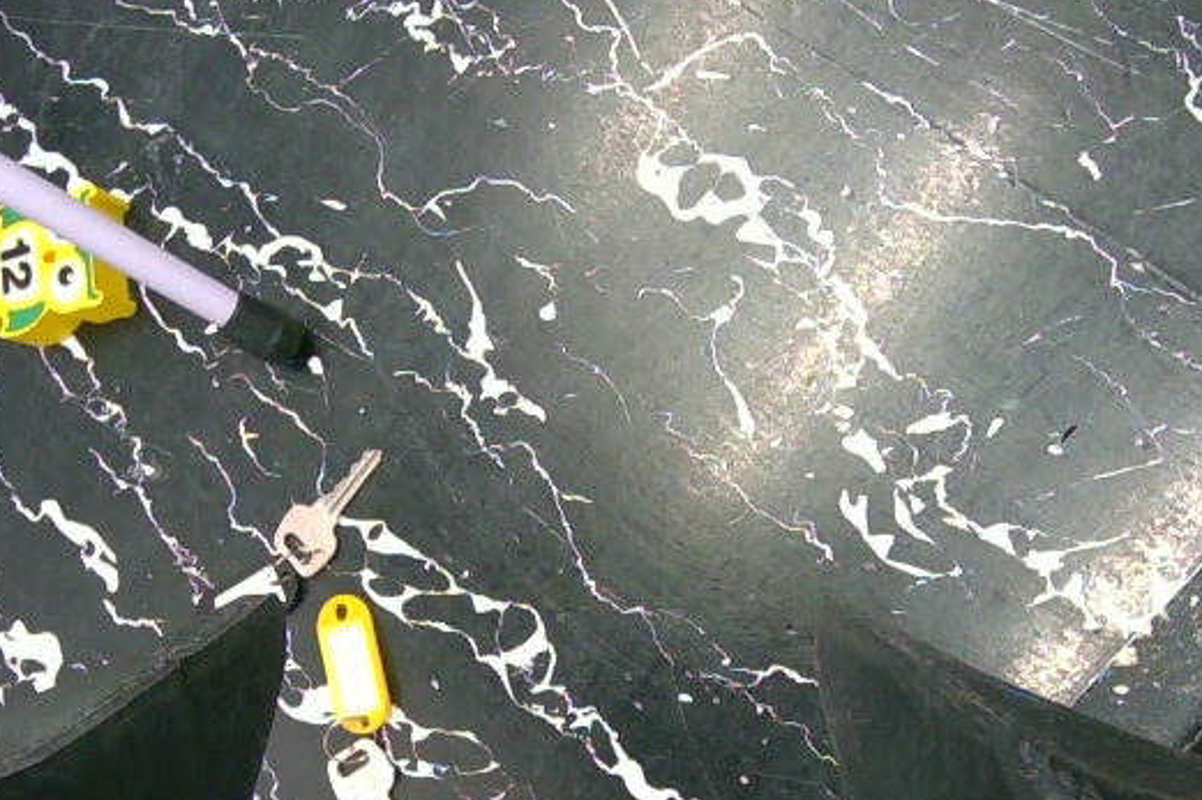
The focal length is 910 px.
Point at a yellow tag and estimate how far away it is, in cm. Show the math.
Pixel: (354, 651)
Edge pixels: (338, 595), (367, 735)
Size in pixels = √((367 − 338)² + (735 − 595)²) = 143 px
Actual size ≈ 5.0 cm
Depth = focal length × actual size ÷ size in pixels = 910 × 5.0 ÷ 143 = 31.8 cm
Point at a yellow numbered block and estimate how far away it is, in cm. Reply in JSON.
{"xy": [47, 273], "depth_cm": 35.0}
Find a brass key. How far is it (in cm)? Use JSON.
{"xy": [326, 515], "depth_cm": 32.5}
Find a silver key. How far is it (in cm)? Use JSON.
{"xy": [370, 791], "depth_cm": 31.5}
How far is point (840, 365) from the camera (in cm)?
27.2
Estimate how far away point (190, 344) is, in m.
0.349
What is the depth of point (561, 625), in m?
0.297
